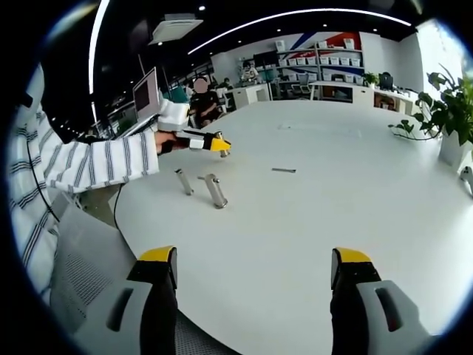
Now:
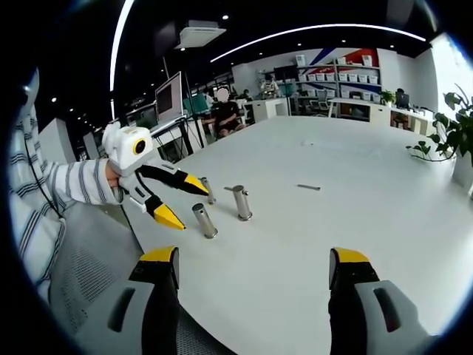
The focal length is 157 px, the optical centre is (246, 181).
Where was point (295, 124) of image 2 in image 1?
[275, 109]
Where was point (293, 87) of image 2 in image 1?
[273, 73]
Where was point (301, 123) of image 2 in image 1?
[280, 107]
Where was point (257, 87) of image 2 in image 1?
[237, 75]
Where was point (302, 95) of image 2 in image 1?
[283, 79]
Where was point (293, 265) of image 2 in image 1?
[269, 250]
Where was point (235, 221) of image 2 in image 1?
[210, 209]
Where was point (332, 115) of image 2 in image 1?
[315, 98]
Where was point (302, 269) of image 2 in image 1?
[279, 254]
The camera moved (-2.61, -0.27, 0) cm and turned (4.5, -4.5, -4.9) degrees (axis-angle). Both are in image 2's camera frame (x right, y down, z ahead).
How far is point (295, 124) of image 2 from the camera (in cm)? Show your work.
Match in image 1: (275, 109)
Lens distortion: too large to triangulate
Depth ≈ 82.7 cm
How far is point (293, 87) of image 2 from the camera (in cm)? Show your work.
Match in image 1: (273, 73)
Lens distortion: too large to triangulate
Depth ≈ 367.1 cm
